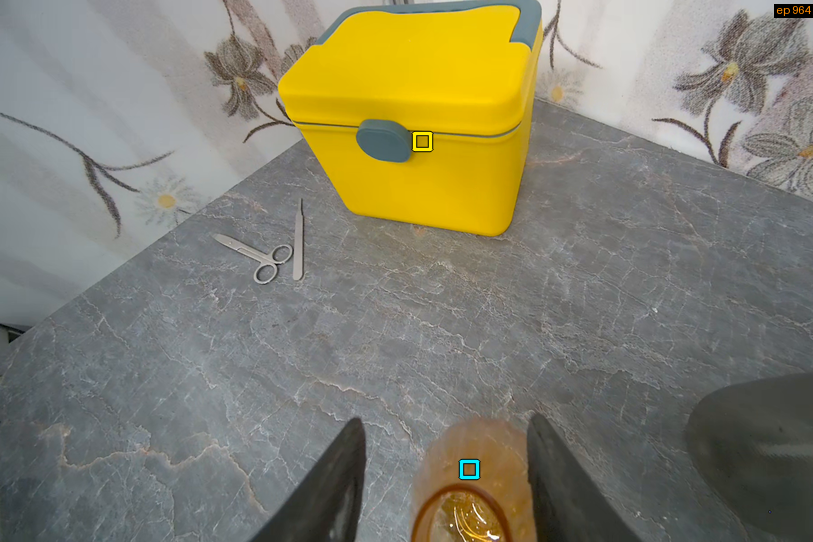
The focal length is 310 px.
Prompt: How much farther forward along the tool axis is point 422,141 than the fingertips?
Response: around 20.4 centimeters

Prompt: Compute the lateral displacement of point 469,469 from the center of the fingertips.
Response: right by 2.1 centimeters

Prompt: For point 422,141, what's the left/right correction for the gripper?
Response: left by 1.6 centimeters

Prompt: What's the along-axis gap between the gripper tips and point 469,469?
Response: around 8.0 centimeters

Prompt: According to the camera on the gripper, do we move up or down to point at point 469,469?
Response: down

